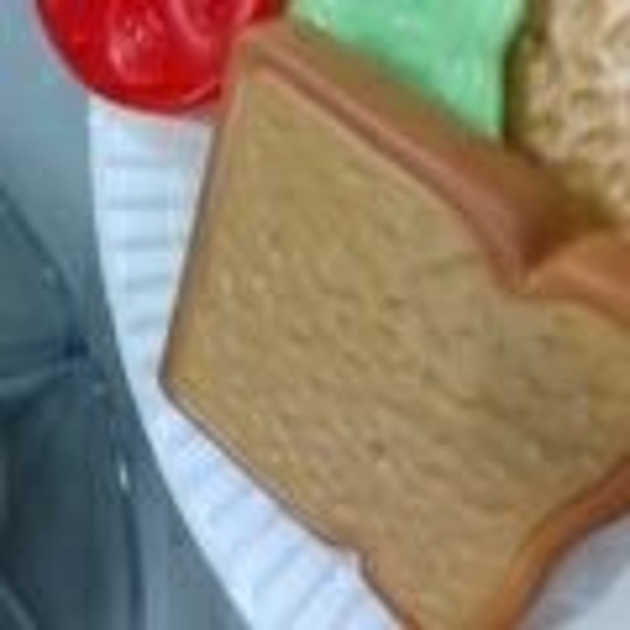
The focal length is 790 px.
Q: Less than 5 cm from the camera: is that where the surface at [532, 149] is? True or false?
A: false
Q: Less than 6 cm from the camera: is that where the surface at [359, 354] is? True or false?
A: false
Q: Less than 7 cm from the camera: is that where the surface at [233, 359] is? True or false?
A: false
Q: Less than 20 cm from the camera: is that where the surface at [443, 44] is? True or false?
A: true
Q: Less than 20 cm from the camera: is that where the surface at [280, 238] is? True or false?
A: true
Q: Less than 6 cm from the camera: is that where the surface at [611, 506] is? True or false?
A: false
